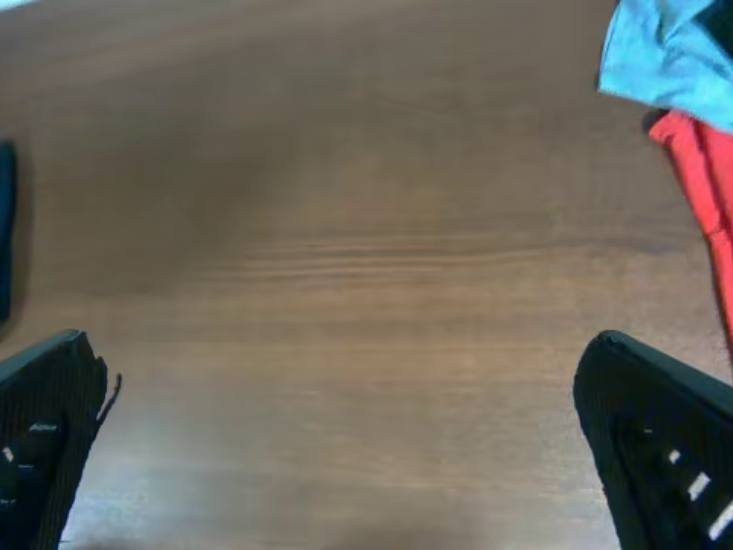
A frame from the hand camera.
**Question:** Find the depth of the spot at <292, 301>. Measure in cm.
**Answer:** About 46.0 cm.

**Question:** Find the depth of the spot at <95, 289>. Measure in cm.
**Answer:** About 51.9 cm.

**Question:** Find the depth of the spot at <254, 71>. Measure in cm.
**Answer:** About 53.2 cm.

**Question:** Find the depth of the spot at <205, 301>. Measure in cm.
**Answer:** About 48.3 cm.

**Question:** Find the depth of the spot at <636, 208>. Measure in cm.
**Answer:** About 40.6 cm.

